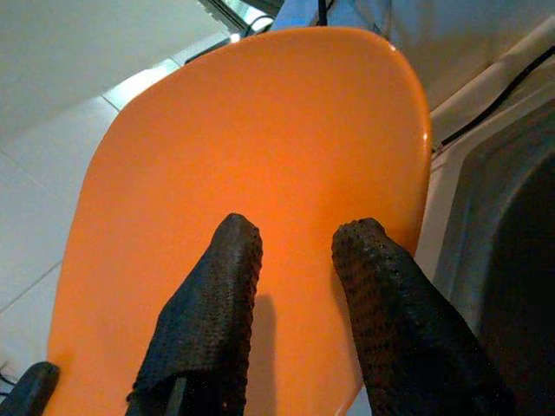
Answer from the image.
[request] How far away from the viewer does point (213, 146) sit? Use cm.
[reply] About 19.1 cm from the camera.
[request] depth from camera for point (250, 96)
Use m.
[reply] The depth is 0.179 m.
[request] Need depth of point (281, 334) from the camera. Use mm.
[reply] Maybe 120 mm.
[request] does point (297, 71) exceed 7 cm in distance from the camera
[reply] Yes.
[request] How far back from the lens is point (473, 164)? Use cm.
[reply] Point (473, 164) sits about 29.5 cm away.
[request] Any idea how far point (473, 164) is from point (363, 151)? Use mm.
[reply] 217 mm
